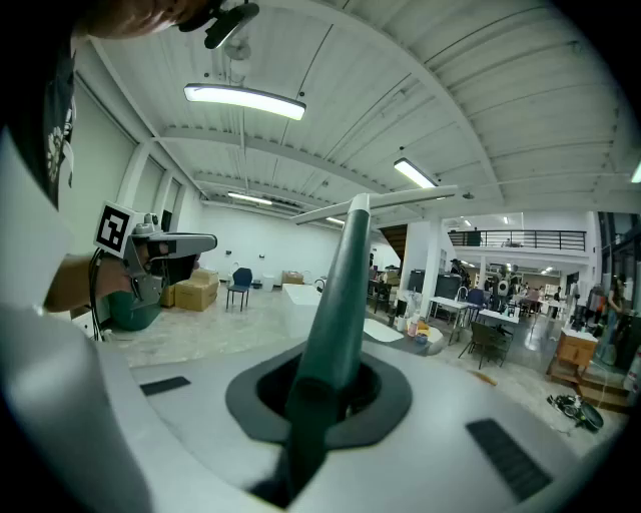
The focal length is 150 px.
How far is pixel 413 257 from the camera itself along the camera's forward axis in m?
4.110

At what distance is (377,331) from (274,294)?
3.866 m

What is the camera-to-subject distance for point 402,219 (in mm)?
4082

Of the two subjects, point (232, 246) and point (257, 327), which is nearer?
point (257, 327)

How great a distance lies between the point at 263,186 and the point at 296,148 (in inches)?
70.61

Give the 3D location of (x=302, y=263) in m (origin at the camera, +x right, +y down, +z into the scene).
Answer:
(-0.743, 0.151, 5.598)

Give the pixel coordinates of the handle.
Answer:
[336, 292]

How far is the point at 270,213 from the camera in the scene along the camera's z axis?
4.729 metres

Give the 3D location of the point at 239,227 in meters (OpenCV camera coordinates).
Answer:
(-2.809, -1.052, 4.700)

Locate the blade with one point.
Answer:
(377, 205)

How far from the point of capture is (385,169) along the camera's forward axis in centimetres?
226.0

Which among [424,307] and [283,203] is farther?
[283,203]

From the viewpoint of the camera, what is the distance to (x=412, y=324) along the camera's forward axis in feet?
3.508

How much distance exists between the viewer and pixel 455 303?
2.464 metres

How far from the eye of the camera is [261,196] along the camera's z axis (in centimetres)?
437.2

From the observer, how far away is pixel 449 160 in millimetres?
1568

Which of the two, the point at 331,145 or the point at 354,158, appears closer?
the point at 331,145

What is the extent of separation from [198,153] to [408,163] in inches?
144.04

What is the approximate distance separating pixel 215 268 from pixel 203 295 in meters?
2.511
